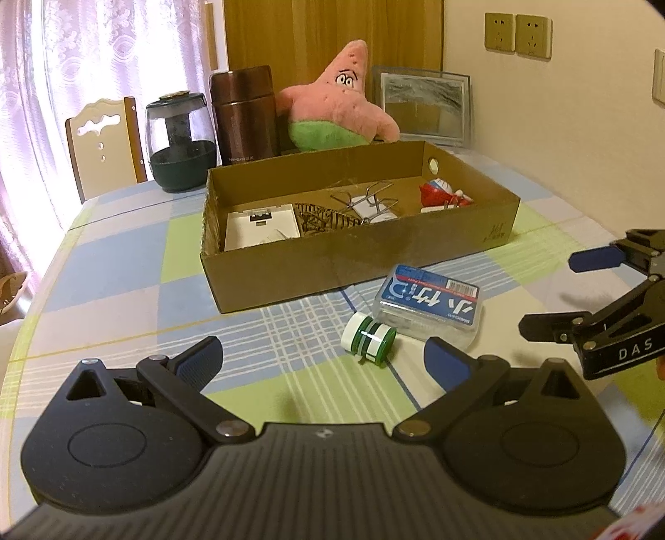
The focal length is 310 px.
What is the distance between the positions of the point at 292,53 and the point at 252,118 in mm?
182

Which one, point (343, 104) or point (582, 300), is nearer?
point (582, 300)

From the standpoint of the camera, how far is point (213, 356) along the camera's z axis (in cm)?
12.1

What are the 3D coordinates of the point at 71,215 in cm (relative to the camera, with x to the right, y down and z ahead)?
(-121.0, -23.3, 110.3)

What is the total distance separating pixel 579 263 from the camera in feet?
0.662

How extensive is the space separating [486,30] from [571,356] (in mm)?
634

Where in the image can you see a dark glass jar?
[181, 136]

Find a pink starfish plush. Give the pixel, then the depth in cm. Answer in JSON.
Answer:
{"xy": [341, 103], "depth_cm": 47.7}

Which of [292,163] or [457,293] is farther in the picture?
[292,163]

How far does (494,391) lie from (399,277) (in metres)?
0.183

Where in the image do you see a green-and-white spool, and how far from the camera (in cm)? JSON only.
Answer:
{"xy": [368, 345], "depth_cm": 21.6}

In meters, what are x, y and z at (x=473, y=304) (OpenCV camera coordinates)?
(0.117, 0.032, 0.226)

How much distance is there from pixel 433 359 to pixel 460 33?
0.747 metres

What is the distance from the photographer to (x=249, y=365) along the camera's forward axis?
22.7cm

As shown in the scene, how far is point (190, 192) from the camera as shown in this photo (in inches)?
18.95

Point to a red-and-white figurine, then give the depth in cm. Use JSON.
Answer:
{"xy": [441, 192], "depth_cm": 36.1}

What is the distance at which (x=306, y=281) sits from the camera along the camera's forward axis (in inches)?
10.76

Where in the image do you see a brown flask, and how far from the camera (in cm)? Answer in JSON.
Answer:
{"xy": [245, 116], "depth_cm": 45.7}

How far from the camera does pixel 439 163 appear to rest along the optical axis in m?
0.438

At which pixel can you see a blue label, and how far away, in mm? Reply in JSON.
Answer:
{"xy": [430, 305], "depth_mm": 227}

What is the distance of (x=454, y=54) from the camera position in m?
0.567

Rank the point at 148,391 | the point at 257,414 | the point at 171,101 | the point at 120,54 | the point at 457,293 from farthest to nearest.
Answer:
1. the point at 120,54
2. the point at 171,101
3. the point at 457,293
4. the point at 257,414
5. the point at 148,391

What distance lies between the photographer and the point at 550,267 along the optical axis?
30.1 centimetres
